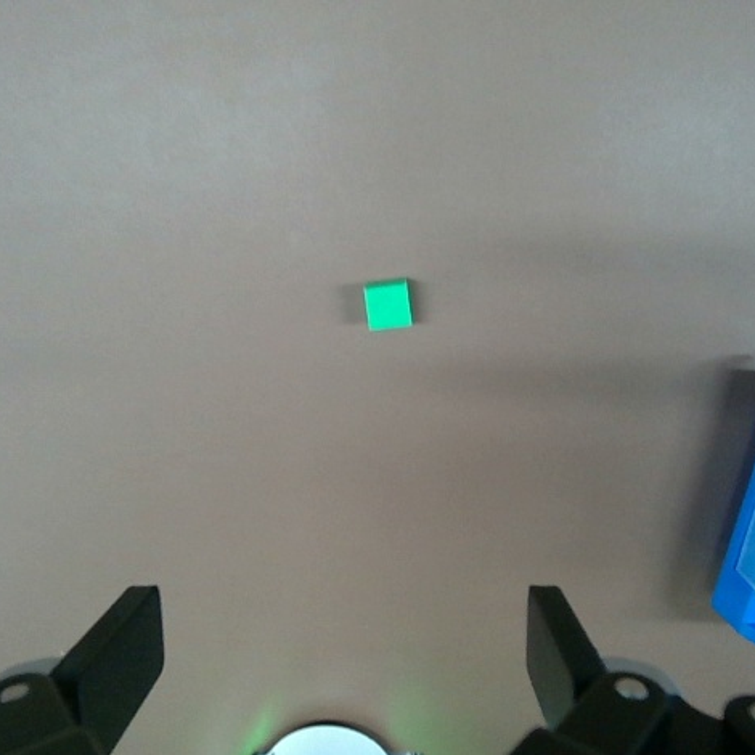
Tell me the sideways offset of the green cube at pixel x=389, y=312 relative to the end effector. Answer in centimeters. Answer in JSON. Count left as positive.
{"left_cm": -1.3}
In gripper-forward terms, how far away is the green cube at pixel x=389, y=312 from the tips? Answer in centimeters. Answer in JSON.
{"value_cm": 33.9}
